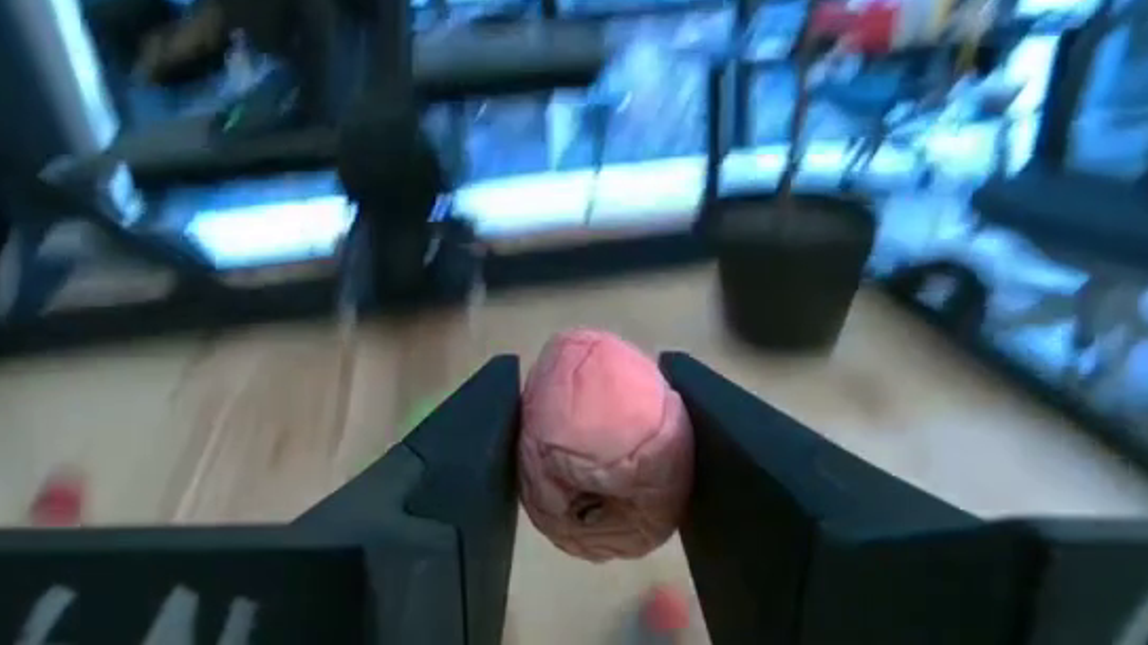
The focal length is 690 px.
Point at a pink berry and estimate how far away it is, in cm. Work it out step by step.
Pixel: (588, 445)
Edge pixels: (606, 333), (606, 561)
Size in the image = 561 - 333 = 228 px
True size ≈ 2.8 cm
Depth = focal length × true size / size in the image = 690 × 2.8 / 228 = 8.5 cm
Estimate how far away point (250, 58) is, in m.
0.322
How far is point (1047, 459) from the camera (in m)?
0.366
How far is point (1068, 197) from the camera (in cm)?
187.2
